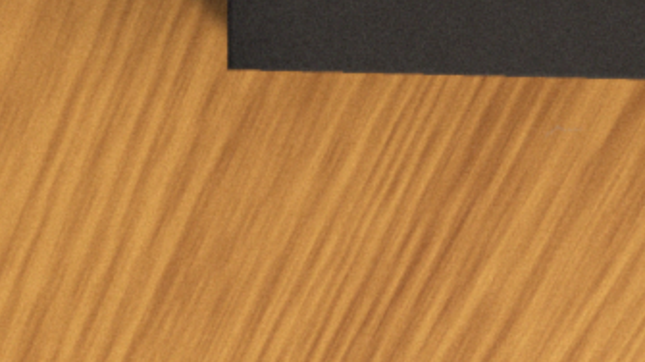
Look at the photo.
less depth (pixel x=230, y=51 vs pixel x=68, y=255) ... Pixel x=230, y=51.
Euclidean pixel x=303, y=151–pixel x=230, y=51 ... 5 centimeters.
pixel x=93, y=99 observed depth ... 19 centimeters.
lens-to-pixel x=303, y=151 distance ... 19 centimeters.
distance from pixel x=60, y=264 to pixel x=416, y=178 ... 8 centimeters.
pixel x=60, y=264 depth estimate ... 20 centimeters.
